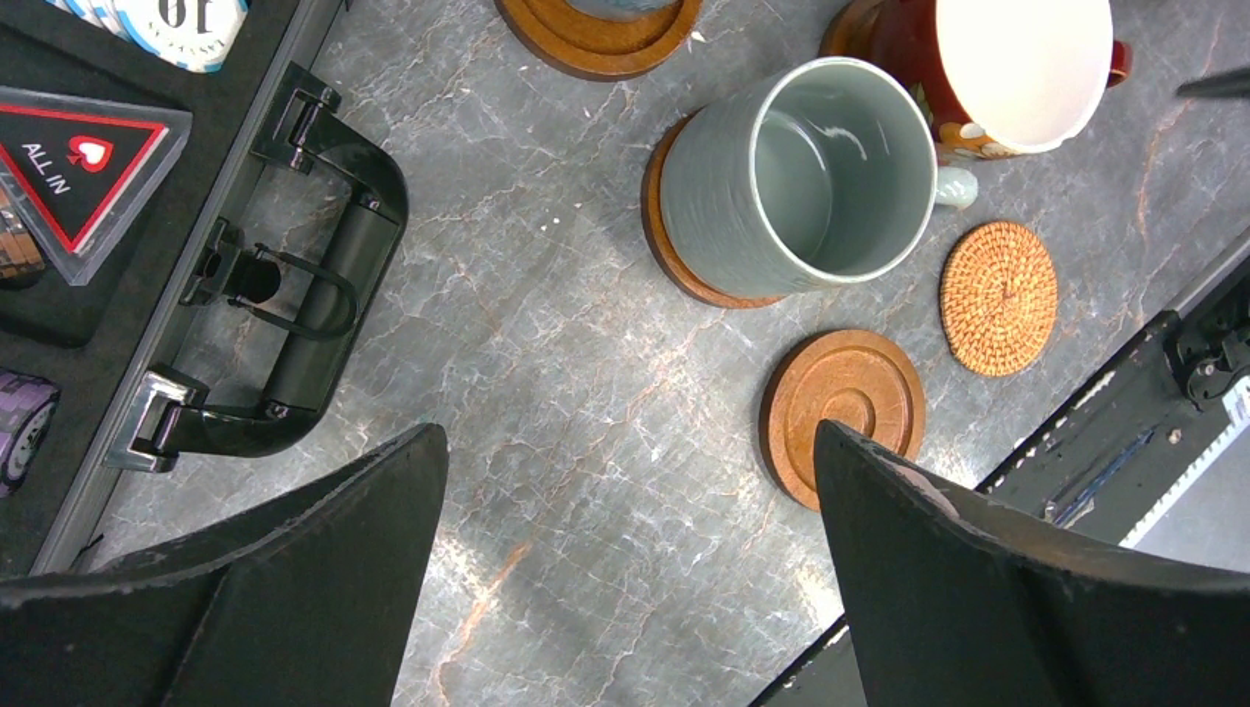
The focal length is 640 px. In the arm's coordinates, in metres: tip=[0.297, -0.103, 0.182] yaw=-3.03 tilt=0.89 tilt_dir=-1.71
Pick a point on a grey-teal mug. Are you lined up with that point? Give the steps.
Grey-teal mug: at (805, 183)
Going straight down, the gripper lands at: (525, 381)
Error right in the image ~ 0.149 m
Error up in the image ~ 0.104 m
Image right, in the arm's axes = (cos(yaw), sin(yaw)) = (cos(-3.03), sin(-3.03)) = (-0.994, -0.111)
Image up, in the arm's axes = (-sin(yaw), cos(yaw)) = (0.111, -0.994)
Move = error right * image right + error up * image up = 0.149 * (-0.994, -0.111) + 0.104 * (0.111, -0.994) = (-0.137, -0.120) m
Goal = tip + move = (0.297, -0.103) + (-0.137, -0.120) = (0.160, -0.223) m
Distance to move = sqrt((-0.137)**2 + (-0.120)**2) = 0.182 m
Lined up (within 0.02 m)? 0.182 >= 0.02, so no
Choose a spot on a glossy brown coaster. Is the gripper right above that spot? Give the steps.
Glossy brown coaster: at (692, 286)
Going straight down, the gripper lands at: (525, 381)
Error right in the image ~ 0.085 m
Error up in the image ~ 0.048 m
Image right, in the arm's axes = (cos(yaw), sin(yaw)) = (cos(-3.03), sin(-3.03)) = (-0.994, -0.111)
Image up, in the arm's axes = (-sin(yaw), cos(yaw)) = (0.111, -0.994)
Move = error right * image right + error up * image up = 0.085 * (-0.994, -0.111) + 0.048 * (0.111, -0.994) = (-0.079, -0.057) m
Goal = tip + move = (0.297, -0.103) + (-0.079, -0.057) = (0.218, -0.160) m
Distance to move = sqrt((-0.079)**2 + (-0.057)**2) = 0.097 m
Lined up (within 0.02 m)? 0.097 >= 0.02, so no
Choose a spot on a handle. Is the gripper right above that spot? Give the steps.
Handle: at (1122, 50)
Going straight down, the gripper lands at: (525, 381)
Error right in the image ~ 0.298 m
Error up in the image ~ 0.169 m
Image right, in the arm's axes = (cos(yaw), sin(yaw)) = (cos(-3.03), sin(-3.03)) = (-0.994, -0.111)
Image up, in the arm's axes = (-sin(yaw), cos(yaw)) = (0.111, -0.994)
Move = error right * image right + error up * image up = 0.298 * (-0.994, -0.111) + 0.169 * (0.111, -0.994) = (-0.277, -0.201) m
Goal = tip + move = (0.297, -0.103) + (-0.277, -0.201) = (0.020, -0.304) m
Distance to move = sqrt((-0.277)**2 + (-0.201)**2) = 0.342 m
Lined up (within 0.02 m)? 0.342 >= 0.02, so no
